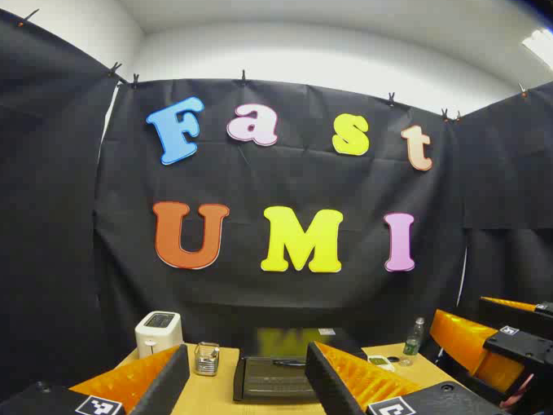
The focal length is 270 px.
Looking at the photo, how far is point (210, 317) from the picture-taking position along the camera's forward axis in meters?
0.871

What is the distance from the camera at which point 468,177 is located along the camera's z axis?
0.988 metres

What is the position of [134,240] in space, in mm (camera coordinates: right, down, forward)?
(-525, 131, 857)

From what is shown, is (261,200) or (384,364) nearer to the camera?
(384,364)

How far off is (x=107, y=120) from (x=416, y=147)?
1.384 metres

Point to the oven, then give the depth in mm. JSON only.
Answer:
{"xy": [274, 376], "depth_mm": 464}

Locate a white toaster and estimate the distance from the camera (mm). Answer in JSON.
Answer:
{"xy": [158, 333], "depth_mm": 582}

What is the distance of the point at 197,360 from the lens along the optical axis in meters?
0.600

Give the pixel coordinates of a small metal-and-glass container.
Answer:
(207,359)

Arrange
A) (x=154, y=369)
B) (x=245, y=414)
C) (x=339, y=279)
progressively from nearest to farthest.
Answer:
(x=154, y=369) < (x=245, y=414) < (x=339, y=279)

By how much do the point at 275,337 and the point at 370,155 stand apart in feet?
2.965

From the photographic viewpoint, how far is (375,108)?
3.702ft

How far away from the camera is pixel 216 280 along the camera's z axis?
90.4 cm

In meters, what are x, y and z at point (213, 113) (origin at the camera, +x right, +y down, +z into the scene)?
(-0.254, -0.454, 1.012)

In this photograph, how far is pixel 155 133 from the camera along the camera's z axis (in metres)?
0.970

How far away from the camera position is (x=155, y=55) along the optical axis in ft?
3.437

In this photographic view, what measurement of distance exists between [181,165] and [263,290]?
63.5cm

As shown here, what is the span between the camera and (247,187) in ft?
3.262

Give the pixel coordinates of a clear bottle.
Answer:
[413,341]

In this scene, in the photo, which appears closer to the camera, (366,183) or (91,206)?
(91,206)

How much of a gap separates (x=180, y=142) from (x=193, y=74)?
1.410ft
